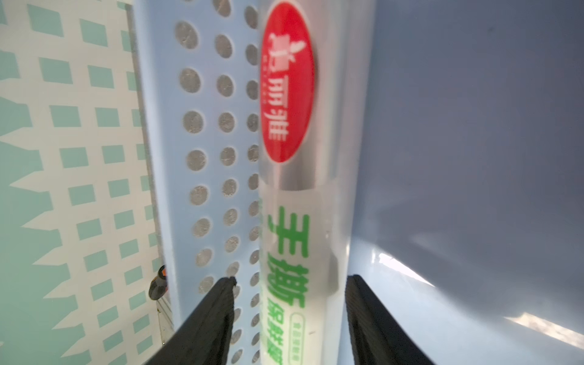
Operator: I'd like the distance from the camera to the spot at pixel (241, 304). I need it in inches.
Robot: Approximately 4.8 in.
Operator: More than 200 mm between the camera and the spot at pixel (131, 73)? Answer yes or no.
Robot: Yes
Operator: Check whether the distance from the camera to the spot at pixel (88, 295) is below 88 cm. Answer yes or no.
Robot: Yes
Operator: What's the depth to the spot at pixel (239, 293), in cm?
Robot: Approximately 12.0 cm.
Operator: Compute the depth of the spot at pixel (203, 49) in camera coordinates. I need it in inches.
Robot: That's 3.2 in.
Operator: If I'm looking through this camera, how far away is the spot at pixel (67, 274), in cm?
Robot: Its depth is about 35.2 cm.
